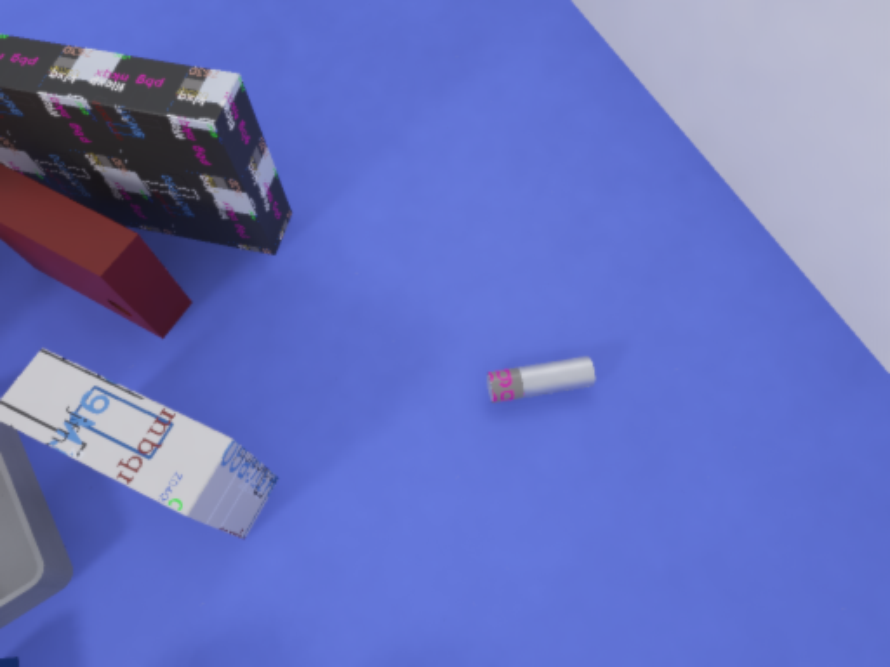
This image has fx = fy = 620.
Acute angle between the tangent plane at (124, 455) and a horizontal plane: 0°
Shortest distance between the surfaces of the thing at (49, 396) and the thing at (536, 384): 15 cm
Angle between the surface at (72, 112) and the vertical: 0°
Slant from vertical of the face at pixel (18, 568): 90°
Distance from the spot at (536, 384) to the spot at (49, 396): 28 cm
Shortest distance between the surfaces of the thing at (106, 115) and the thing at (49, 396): 13 cm
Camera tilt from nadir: 25°
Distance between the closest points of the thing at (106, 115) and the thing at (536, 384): 19 cm
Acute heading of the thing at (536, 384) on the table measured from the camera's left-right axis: 10°
